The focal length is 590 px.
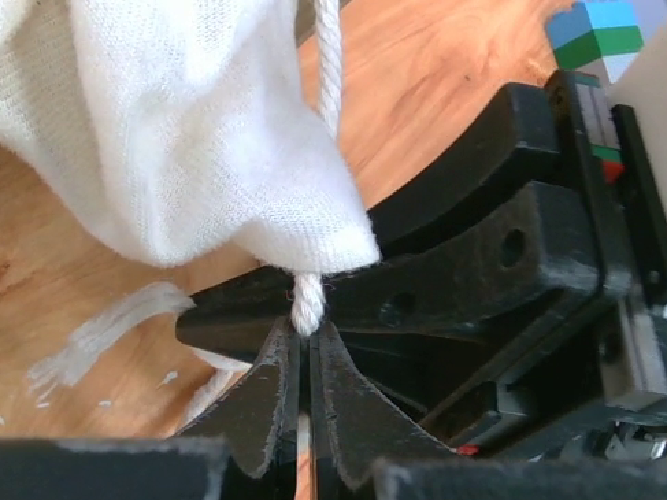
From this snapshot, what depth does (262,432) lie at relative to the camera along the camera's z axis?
0.258 feet

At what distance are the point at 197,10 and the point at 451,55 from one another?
28.9 centimetres

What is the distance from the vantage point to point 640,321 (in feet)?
0.36

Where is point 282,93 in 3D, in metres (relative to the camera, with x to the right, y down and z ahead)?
(-0.011, -0.034, 0.128)

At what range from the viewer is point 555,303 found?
4.44 inches

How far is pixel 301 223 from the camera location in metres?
0.11

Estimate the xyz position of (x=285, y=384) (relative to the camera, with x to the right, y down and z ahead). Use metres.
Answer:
(-0.008, 0.023, 0.100)

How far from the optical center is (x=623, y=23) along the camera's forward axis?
0.43 m

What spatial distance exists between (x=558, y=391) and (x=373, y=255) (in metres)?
0.06

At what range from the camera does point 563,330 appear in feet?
0.40

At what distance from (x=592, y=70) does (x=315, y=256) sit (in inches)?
14.42

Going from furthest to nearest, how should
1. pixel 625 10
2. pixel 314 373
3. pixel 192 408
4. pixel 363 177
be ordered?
pixel 625 10 → pixel 363 177 → pixel 192 408 → pixel 314 373

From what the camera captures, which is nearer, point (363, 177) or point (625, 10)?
point (363, 177)

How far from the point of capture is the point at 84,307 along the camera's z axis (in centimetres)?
21.6

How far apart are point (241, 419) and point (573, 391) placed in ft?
0.28

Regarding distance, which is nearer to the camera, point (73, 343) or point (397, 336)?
point (397, 336)

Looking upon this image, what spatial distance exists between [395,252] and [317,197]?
43 millimetres

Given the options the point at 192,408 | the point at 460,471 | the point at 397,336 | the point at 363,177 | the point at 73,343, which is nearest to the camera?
the point at 460,471

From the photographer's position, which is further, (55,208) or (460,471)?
(55,208)

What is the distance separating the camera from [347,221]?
117 mm

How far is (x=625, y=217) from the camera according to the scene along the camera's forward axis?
0.398 feet

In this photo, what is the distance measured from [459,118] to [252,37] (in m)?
0.26

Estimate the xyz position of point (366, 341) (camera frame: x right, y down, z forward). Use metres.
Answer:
(0.009, 0.025, 0.164)
